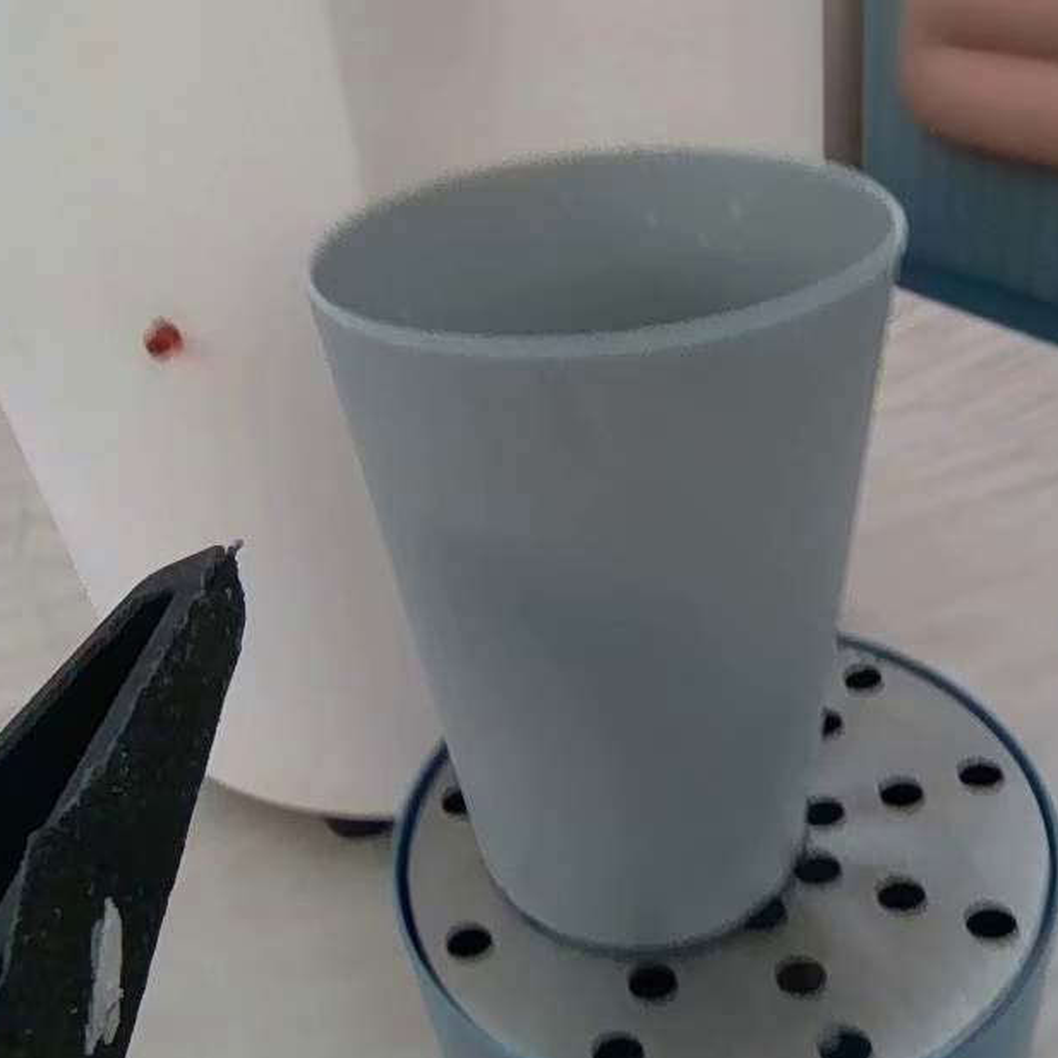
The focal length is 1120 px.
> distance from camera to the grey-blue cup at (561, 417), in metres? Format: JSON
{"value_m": 0.123}
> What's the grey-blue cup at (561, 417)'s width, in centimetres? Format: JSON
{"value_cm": 6.5}
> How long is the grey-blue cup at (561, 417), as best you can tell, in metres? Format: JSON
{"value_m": 0.122}
